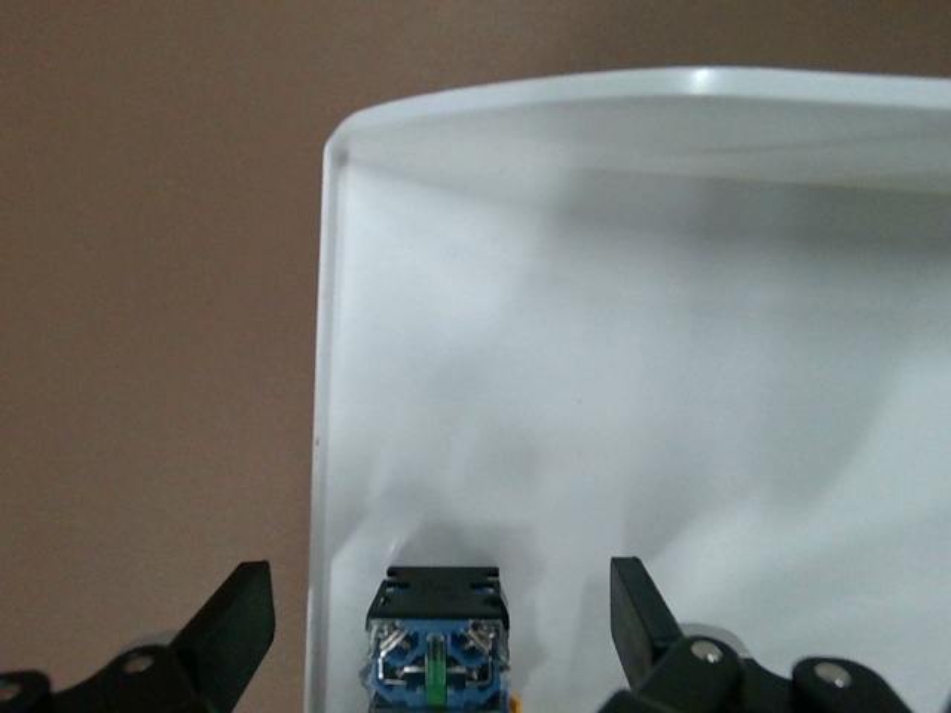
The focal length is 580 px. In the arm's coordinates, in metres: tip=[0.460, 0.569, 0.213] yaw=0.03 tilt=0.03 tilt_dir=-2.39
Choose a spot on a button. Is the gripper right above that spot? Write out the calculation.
Button: at (436, 642)
Going straight down, the gripper lands at: (450, 508)
Offset right in the image ≈ -0.003 m
Offset up in the image ≈ -0.027 m
Image right, in the arm's axes = (cos(yaw), sin(yaw)) = (cos(0.03), sin(0.03)) = (1.000, 0.030)
Image up, in the arm's axes = (-sin(yaw), cos(yaw)) = (-0.030, 1.000)
Move = offset right × image right + offset up × image up = -0.003 × (1.000, 0.030) + (-0.027) × (-0.030, 1.000) = (-0.002, -0.027) m
Target = tip + move = (0.460, 0.569) + (-0.002, -0.027) = (0.458, 0.542) m
Distance to move = √((-0.002)² + (-0.027)²) = 0.027 m
Lined up (within 0.02 m)? 0.027 ≥ 0.02, so no
